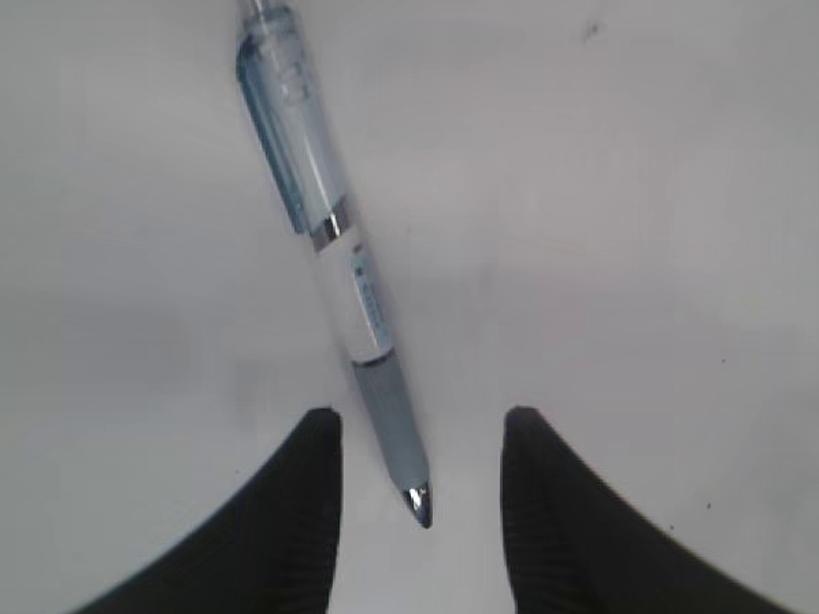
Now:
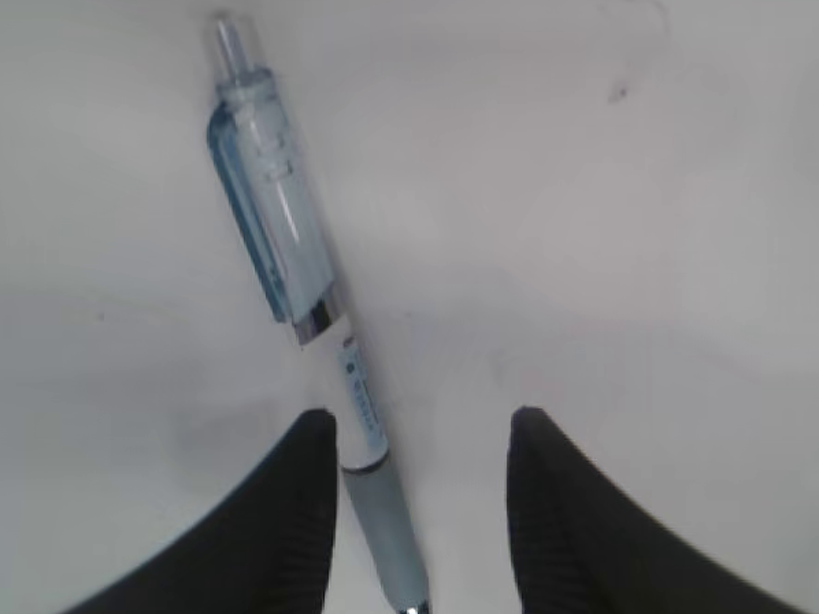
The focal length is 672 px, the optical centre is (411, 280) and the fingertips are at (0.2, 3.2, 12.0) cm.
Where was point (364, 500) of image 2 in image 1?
[371, 391]
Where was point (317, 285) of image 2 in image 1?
[330, 199]
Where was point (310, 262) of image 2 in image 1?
[324, 178]
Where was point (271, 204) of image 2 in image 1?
[291, 127]
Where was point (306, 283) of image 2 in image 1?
[321, 197]
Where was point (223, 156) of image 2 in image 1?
[250, 86]
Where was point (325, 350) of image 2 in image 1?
[337, 254]
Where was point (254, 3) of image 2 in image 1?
out of view
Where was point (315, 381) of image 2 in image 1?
[329, 285]
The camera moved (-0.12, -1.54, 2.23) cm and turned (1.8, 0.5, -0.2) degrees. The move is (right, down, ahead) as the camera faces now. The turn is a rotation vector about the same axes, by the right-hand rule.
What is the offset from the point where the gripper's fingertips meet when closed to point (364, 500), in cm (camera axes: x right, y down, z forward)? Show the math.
In image 1: (371, 391)
Lens distortion: small
Without the rotation = (371, 391) rotated by (-1.8, -0.5, 0.2) degrees = (364, 413)
Parallax in y = 413 - 500 = -87 px
Pixels from centre = 413 - 280 = 133 px
Depth = (focal length * move down - pixels from centre * move ahead) / parallax = (672 * (-1.54) - 133 * 2.23) / (-87) = (-1034.88 - 296.59) / (-87) = -1331.47 / (-87) = 15.3 cm
Right of the camera = (x - centre x) * depth / focal length = (364 - 411) * 15.3 / 672 = -1.1 cm
Down from the camera = (y - centre y) * depth / focal length = (500 - 280) * 15.3 / 672 = 5.0 cm
From the fingertips = (right, down, depth) - fingertips = (-1.1, 5.0, 15.3) - (0.2, 3.2, 12.0) = (-1.3, 1.8, 3.3) cm
If I closed now, would that point be between the fingertips? no
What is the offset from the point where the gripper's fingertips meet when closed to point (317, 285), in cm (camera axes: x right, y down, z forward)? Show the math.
In image 1: (330, 199)
Lens distortion: small
Without the rotation = (330, 199) rotated by (-1.8, -0.5, 0.2) degrees = (325, 220)
Parallax in y = 220 - 285 = -65 px
Pixels from centre = 220 - 280 = -60 px
Depth = (focal length * move down - pixels from centre * move ahead) / parallax = (672 * (-1.54) - (-60) * 2.23) / (-65) = (-1034.88 - (-133.8)) / (-65) = -901.08 / (-65) = 13.9 cm
Right of the camera = (x - centre x) * depth / focal length = (317 - 411) * 13.9 / 672 = -1.9 cm
Down from the camera = (y - centre y) * depth / focal length = (285 - 280) * 13.9 / 672 = 0.1 cm
From the fingertips = (right, down, depth) - fingertips = (-1.9, 0.1, 13.9) - (0.2, 3.2, 12.0) = (-2.1, -3.1, 1.9) cm
If I closed now, would that point be between the fingertips? no
